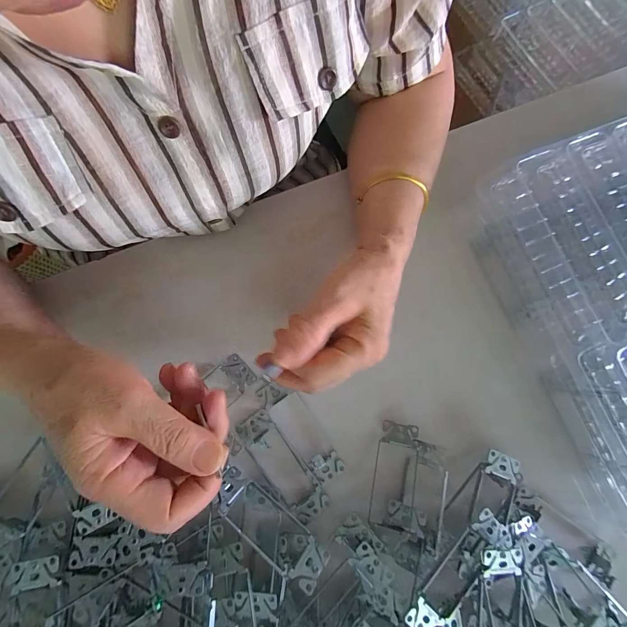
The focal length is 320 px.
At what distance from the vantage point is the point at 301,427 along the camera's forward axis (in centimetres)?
30.4

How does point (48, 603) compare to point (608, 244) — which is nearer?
point (48, 603)

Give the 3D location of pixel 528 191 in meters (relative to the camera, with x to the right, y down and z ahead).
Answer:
(0.199, -0.112, 0.295)

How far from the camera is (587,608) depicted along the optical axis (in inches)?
10.81

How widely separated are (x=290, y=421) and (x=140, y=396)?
15.2 centimetres

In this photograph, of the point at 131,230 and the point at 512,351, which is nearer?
the point at 131,230

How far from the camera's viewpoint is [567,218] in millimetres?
296

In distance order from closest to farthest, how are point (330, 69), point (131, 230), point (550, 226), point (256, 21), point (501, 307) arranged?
point (256, 21) → point (330, 69) → point (131, 230) → point (550, 226) → point (501, 307)

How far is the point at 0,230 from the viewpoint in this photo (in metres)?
0.198

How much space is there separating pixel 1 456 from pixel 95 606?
0.147 meters

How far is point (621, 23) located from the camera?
51.7 cm

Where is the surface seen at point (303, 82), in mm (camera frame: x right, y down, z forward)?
(-6, -149, 207)

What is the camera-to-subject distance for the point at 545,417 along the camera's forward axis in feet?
1.024

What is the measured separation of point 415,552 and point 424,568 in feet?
0.039

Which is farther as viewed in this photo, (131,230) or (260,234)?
(260,234)

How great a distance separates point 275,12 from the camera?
17.5 centimetres

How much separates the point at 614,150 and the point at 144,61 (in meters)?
0.411

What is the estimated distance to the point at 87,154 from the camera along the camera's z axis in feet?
0.646

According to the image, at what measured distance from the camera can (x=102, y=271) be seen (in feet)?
1.058

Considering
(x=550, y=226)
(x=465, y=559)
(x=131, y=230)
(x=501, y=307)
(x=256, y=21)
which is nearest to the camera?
(x=256, y=21)

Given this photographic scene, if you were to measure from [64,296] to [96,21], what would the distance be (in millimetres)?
233

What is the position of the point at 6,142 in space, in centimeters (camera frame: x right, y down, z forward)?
(-16.5, -9.2, 17.1)

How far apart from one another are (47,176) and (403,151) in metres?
0.271
